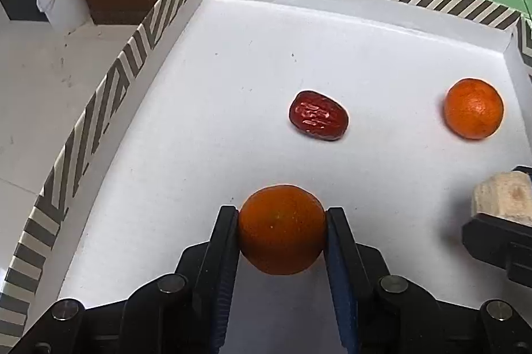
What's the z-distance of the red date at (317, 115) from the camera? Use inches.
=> Close to 6.3 inches.
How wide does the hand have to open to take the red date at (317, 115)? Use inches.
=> Around 0.8 inches across.
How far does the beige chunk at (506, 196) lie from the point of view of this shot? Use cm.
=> Somewhere near 11.2 centimeters.
